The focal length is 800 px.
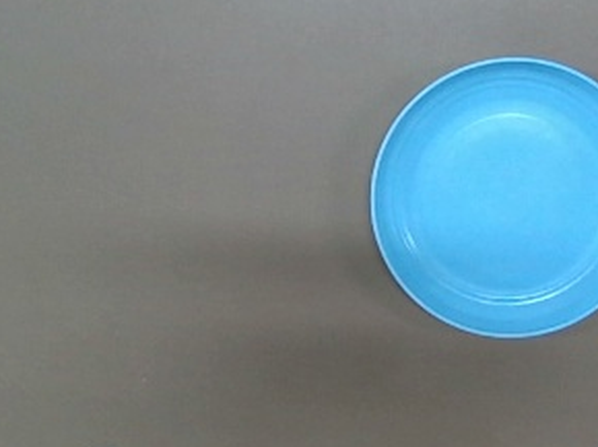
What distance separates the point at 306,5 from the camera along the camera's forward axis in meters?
0.558

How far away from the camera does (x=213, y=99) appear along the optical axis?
57.9 centimetres

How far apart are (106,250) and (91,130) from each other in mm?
88

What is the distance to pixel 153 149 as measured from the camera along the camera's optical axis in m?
0.591

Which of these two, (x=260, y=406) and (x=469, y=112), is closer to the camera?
(x=469, y=112)

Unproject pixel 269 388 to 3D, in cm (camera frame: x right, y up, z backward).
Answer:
(-2.0, -12.2, -61.4)

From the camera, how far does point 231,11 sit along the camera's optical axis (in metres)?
0.565

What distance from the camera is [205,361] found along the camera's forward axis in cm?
61.6

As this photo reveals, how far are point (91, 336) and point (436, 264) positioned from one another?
26.1 cm

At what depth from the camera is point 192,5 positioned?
56.8 cm

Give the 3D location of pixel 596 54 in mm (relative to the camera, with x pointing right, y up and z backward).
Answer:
(211, 120, -538)

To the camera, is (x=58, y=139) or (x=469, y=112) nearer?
(x=469, y=112)

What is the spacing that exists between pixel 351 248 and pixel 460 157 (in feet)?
0.340

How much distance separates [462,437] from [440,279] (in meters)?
0.128

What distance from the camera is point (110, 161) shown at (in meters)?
0.597

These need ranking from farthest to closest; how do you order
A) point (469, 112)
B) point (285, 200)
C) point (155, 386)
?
point (155, 386) → point (285, 200) → point (469, 112)

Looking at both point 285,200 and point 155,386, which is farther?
point 155,386

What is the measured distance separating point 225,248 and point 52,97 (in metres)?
0.163

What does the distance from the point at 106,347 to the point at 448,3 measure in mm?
355

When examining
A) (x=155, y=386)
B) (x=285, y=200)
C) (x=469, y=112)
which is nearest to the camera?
(x=469, y=112)

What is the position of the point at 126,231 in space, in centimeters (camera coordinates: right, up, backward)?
(-12.3, -0.5, -60.5)

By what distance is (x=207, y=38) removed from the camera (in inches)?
22.47

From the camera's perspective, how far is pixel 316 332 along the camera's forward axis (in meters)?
0.602
